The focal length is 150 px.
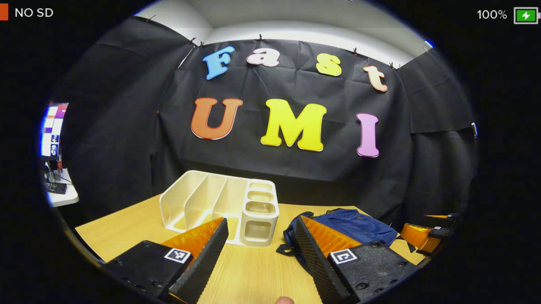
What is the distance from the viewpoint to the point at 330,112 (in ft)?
2.771

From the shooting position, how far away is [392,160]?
77.2 cm

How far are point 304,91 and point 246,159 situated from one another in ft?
2.016

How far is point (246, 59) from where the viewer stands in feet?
2.852

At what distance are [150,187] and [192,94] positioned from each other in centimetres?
77.5

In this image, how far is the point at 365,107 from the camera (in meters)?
0.820

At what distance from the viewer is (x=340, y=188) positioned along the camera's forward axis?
31.92 inches

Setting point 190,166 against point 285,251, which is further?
point 190,166

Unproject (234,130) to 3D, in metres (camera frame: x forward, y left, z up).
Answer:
(0.834, 0.207, 0.143)

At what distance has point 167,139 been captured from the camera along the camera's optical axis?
0.779 m

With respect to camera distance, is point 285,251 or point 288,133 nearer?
point 285,251

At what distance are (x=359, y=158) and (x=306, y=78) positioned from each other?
0.689m

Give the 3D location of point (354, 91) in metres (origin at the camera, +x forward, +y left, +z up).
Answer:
(0.841, -0.597, 0.499)

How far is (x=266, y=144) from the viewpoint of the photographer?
83.6cm

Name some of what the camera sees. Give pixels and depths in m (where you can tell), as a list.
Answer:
- table [244, 271]
- bookshelf [223, 205]
- schoolbag [354, 225]: 0.435 m

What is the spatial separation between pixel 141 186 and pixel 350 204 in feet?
4.570

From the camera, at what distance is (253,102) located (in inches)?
33.66

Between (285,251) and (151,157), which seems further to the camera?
(151,157)
